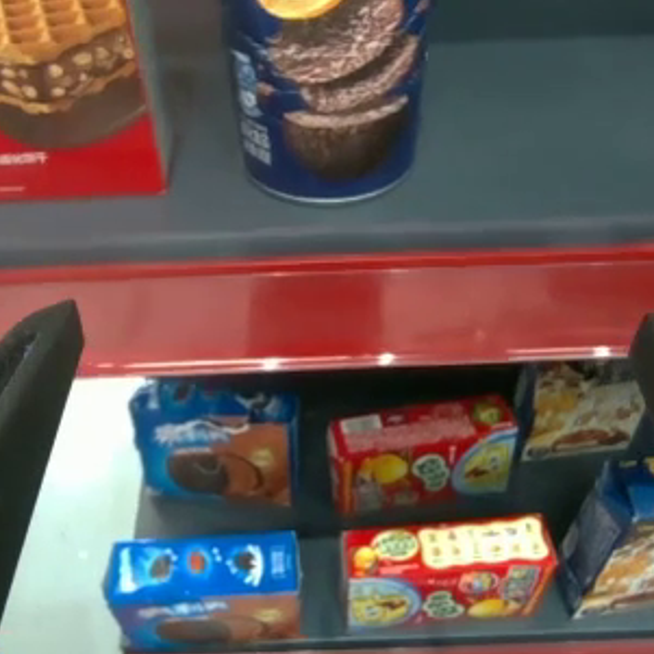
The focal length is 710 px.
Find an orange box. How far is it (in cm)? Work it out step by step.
Pixel: (437, 572)
Endpoints: (349, 580), (555, 563)
Apparent size = √((555 − 349)² + (580 − 563)²) = 207 px
Real size ≈ 13.6 cm
Distance from the camera = focal length × real size / apparent size = 710 × 13.6 / 207 = 46.6 cm
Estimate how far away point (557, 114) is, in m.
0.269
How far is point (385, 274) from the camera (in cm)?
22.6
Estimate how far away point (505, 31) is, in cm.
30.6
